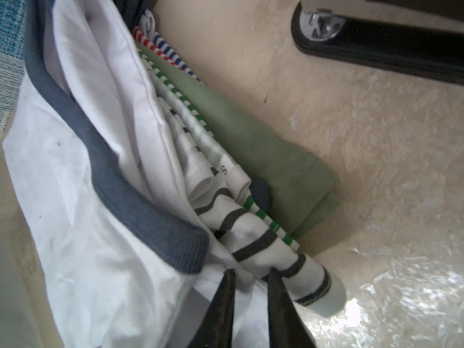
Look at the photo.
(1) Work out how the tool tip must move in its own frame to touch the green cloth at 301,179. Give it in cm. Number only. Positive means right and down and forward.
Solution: (2.7, -3.5, 3.5)
